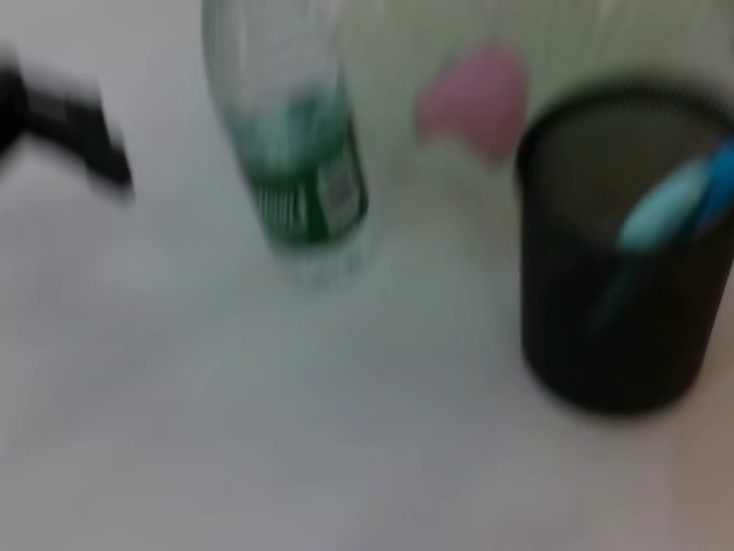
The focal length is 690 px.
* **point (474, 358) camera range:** 0.35 m
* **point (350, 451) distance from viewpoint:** 0.33 m
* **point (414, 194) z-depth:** 0.44 m
